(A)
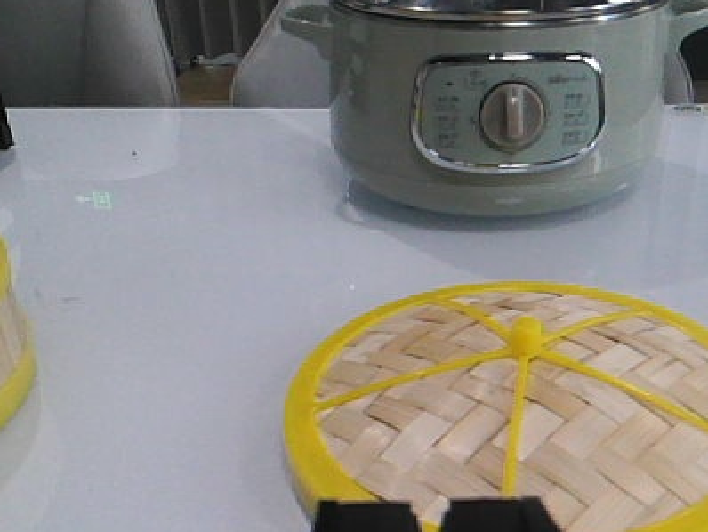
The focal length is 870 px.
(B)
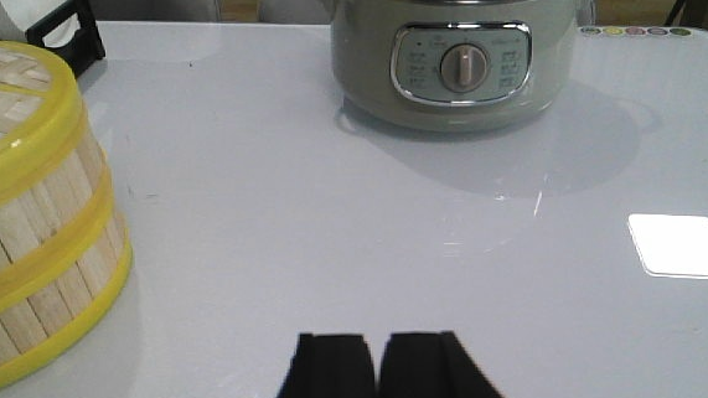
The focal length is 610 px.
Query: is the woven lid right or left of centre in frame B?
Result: Left
